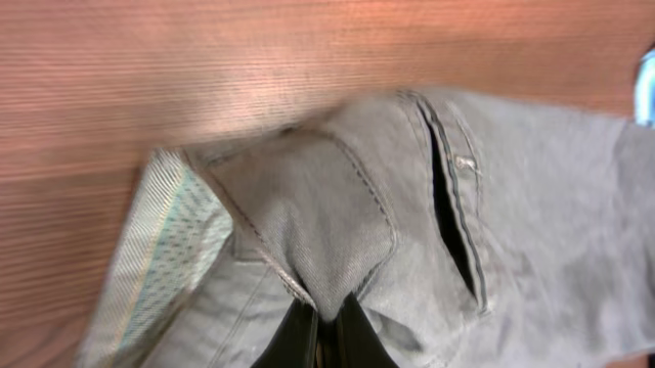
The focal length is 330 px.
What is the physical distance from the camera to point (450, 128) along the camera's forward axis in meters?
0.301

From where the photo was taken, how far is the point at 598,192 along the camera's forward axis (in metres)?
0.379

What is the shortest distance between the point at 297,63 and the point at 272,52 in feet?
0.066

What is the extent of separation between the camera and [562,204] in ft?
1.180

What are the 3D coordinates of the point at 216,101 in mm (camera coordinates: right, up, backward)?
(-80, 59, -236)

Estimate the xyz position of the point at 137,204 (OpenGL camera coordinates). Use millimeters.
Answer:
(-127, -13, -220)

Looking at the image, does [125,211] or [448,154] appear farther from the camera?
[448,154]

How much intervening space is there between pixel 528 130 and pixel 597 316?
233mm

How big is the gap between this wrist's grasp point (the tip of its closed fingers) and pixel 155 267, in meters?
0.176

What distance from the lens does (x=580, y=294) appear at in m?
0.369

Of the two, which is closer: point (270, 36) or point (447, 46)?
point (270, 36)

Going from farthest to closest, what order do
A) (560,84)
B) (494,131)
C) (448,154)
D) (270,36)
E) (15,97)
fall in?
(560,84), (494,131), (448,154), (270,36), (15,97)

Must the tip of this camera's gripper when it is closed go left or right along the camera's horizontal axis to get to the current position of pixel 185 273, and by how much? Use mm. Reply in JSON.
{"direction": "left", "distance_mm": 100}

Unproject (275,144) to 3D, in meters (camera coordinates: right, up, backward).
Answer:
(-0.039, 0.029, -0.244)

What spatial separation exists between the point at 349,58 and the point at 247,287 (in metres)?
0.197

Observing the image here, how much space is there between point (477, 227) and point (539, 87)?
0.175 m

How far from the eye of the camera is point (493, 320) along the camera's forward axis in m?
0.318

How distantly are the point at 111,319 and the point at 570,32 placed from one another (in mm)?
511

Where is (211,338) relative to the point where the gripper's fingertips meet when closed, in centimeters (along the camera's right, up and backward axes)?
(-8.4, -7.7, -14.2)

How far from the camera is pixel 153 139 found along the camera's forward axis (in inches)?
8.74

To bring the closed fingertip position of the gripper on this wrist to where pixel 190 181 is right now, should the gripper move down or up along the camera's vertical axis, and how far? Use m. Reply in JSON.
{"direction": "up", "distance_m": 0.036}

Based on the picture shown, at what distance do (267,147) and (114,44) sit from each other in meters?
0.117

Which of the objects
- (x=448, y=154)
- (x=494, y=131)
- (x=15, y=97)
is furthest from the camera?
(x=494, y=131)

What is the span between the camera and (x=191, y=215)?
231 millimetres

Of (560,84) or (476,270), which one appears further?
(560,84)

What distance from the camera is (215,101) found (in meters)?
0.235

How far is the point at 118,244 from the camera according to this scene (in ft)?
0.711
